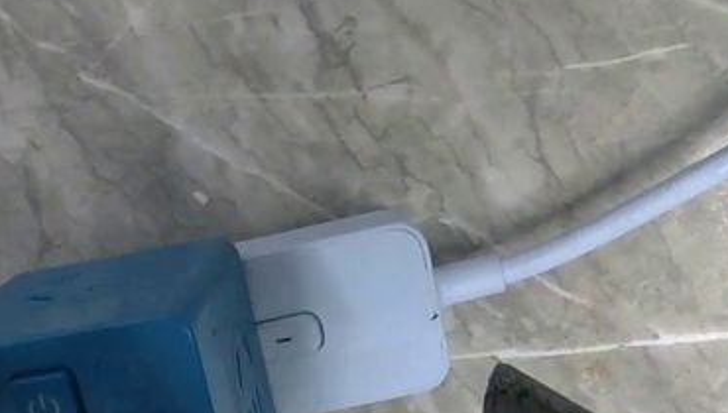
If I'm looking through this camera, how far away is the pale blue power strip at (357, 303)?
Somewhere near 20.5 cm.
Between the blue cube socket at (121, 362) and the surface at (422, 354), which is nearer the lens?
The blue cube socket at (121, 362).
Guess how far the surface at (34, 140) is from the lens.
23.1 cm or so.
